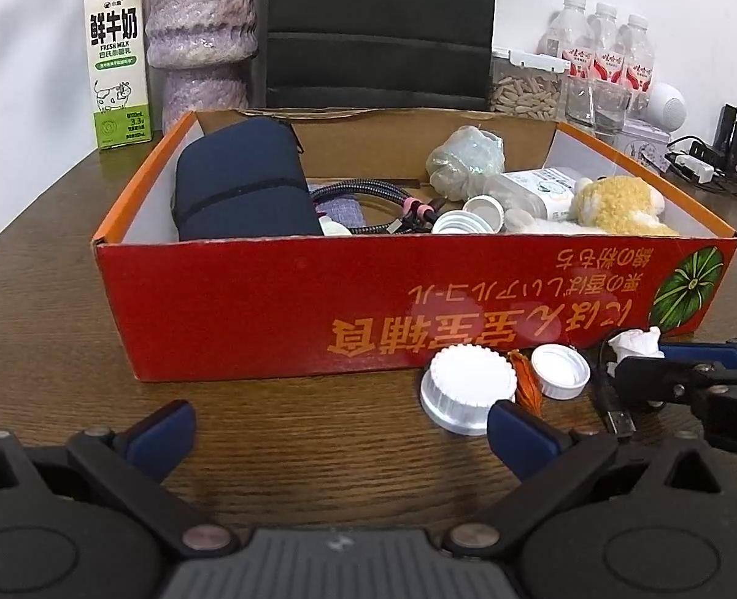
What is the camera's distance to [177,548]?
0.055 meters

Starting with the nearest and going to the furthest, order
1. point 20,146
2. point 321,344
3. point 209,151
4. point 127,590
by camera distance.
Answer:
1. point 127,590
2. point 321,344
3. point 209,151
4. point 20,146

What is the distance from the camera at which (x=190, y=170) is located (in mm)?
230

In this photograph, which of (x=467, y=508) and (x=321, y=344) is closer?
(x=467, y=508)

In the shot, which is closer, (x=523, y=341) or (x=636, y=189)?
(x=523, y=341)

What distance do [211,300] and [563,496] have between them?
0.136 meters

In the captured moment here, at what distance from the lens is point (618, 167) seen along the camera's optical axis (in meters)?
0.313

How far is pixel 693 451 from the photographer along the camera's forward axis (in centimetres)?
7.8

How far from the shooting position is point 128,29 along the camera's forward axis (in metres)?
0.417

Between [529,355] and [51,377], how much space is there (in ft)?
0.774

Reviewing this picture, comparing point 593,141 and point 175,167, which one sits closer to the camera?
point 175,167

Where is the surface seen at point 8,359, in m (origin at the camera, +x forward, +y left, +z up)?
(0.188, 0.191, -0.034)

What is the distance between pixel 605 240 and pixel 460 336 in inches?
3.06

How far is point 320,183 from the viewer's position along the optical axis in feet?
1.234

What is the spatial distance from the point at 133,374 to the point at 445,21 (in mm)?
473

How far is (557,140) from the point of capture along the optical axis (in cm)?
38.7

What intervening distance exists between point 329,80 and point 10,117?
0.527m

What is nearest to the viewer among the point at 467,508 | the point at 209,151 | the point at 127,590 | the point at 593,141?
the point at 127,590

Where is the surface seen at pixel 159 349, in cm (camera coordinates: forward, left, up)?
(17.5, 8.6, -2.1)

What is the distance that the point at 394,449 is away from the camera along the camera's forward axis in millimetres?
172

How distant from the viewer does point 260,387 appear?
0.636ft

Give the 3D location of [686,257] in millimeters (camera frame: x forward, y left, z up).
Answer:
(198, -168, 21)

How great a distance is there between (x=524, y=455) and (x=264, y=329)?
0.108m
